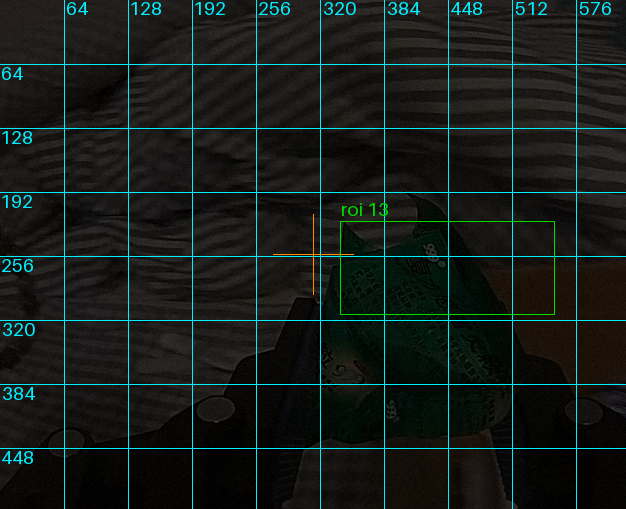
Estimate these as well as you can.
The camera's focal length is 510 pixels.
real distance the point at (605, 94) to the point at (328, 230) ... 0.33 m
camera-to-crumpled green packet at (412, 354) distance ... 0.09 m
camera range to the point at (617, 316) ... 0.34 m
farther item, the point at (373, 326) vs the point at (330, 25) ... the point at (330, 25)
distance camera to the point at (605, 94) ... 0.35 m
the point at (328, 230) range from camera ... 0.57 m
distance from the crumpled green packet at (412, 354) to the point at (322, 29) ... 0.40 m
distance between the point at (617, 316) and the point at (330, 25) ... 0.35 m
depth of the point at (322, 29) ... 0.43 m
